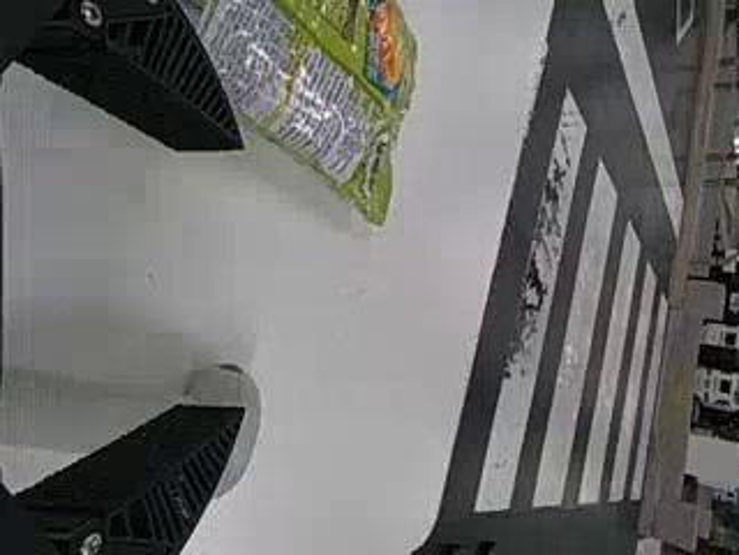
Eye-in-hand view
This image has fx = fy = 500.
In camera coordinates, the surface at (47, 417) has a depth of 0.257 metres.
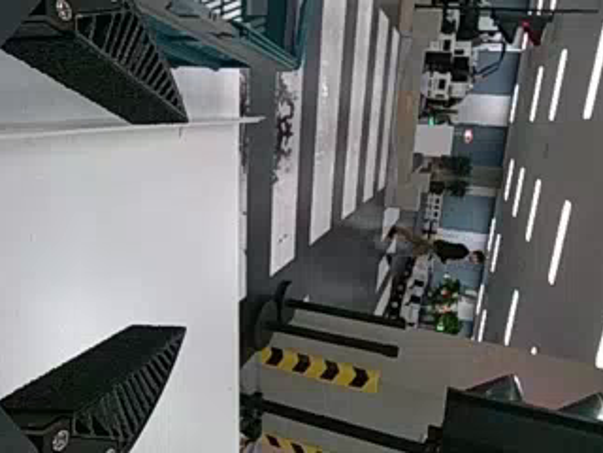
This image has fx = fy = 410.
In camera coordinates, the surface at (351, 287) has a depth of 5.119 metres.
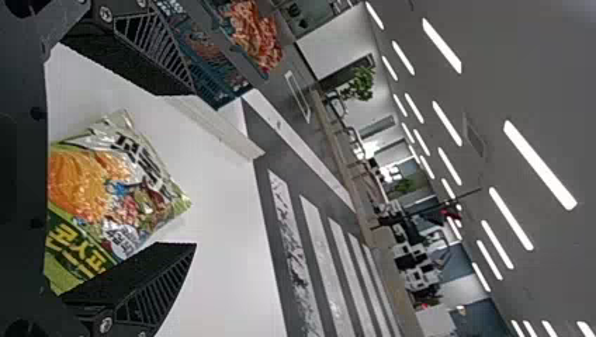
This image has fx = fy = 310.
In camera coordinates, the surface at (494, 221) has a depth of 6.788 metres.
